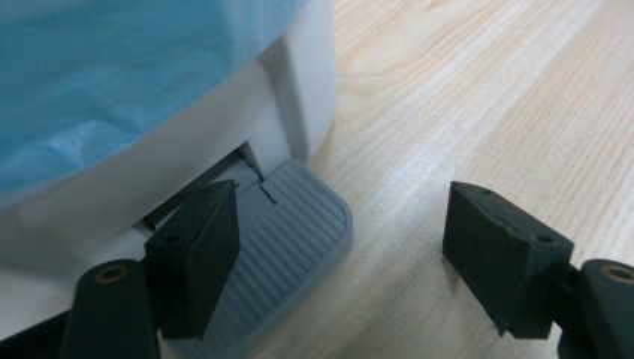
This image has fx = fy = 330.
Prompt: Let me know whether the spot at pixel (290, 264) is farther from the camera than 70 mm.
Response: yes

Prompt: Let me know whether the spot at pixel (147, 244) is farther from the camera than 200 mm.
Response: no

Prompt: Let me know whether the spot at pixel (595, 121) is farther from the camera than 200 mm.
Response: no

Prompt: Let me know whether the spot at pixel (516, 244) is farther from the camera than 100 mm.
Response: no

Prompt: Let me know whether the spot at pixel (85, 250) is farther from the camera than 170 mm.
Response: no

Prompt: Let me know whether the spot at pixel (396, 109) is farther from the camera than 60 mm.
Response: yes

